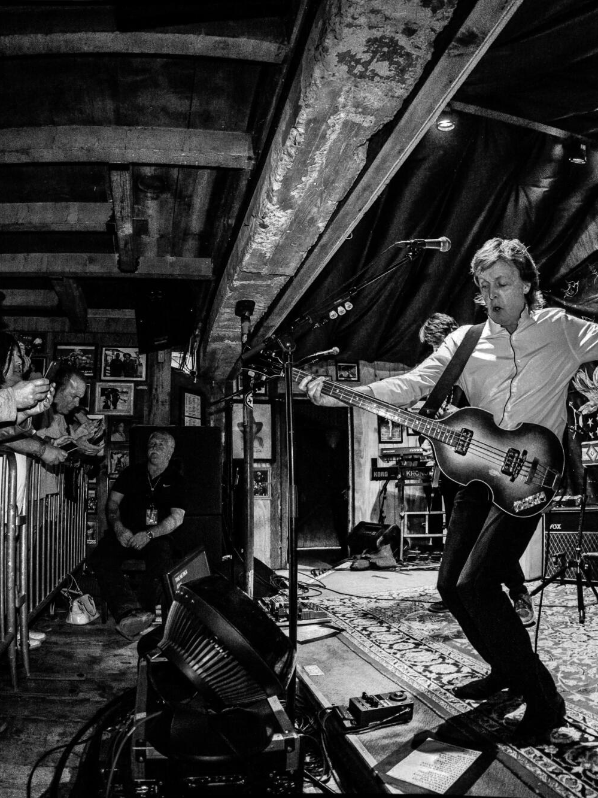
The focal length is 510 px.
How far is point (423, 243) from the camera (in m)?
2.23
